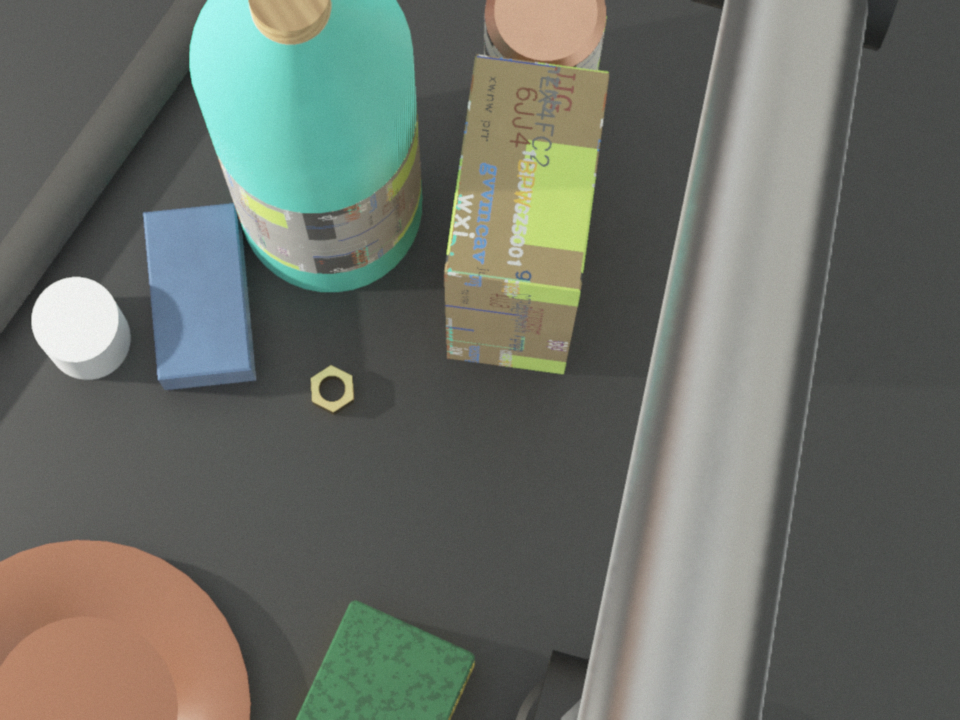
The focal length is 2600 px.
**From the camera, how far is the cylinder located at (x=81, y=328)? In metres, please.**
1.2

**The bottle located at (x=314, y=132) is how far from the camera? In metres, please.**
1.0

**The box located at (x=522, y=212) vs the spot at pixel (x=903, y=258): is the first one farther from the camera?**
no

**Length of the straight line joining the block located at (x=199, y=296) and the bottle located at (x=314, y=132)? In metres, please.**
0.2

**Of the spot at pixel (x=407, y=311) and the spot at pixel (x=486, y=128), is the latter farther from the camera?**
no

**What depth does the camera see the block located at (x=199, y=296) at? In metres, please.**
1.2

